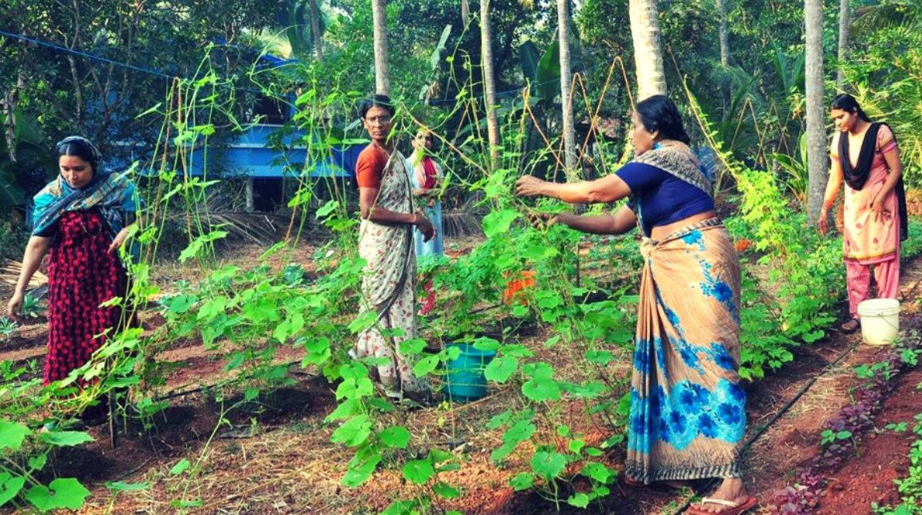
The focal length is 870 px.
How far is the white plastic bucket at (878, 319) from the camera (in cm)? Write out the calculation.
Endpoints: (878, 298), (878, 345)
True size ≈ 29.7 cm
Size in pixels = 345 − 298 = 47 px
Depth = focal length × true size / size in pixels = 870 × 29.7 / 47 = 549.8 cm
